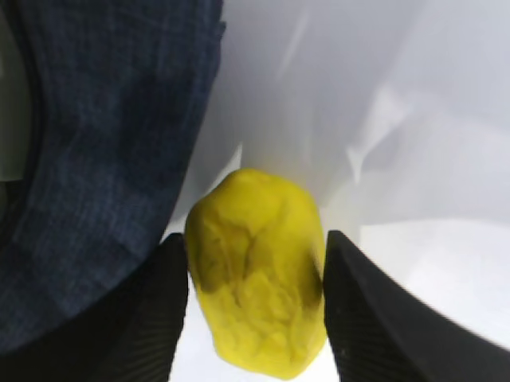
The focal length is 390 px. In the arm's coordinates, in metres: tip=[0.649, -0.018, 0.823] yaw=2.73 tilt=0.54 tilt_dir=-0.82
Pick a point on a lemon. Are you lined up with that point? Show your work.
Lemon: pixel (255, 271)
Going straight down, the gripper lands at: (253, 258)
Offset right in the image ≈ 0.003 m
Offset up in the image ≈ -0.001 m
Image right, in the arm's axes = (cos(yaw), sin(yaw)) = (cos(2.73), sin(2.73)) = (-0.916, 0.400)
Image up, in the arm's axes = (-sin(yaw), cos(yaw)) = (-0.400, -0.916)
Move = offset right * image right + offset up * image up = 0.003 * (-0.916, 0.400) + (-0.001) * (-0.400, -0.916) = (-0.002, 0.002) m
Target = tip + move = (0.649, -0.018) + (-0.002, 0.002) = (0.647, -0.016) m
Distance to move = sqrt((-0.002)^2 + 0.002^2) = 0.003 m
Lined up (within 0.02 m)? 0.003 < 0.02, so yes
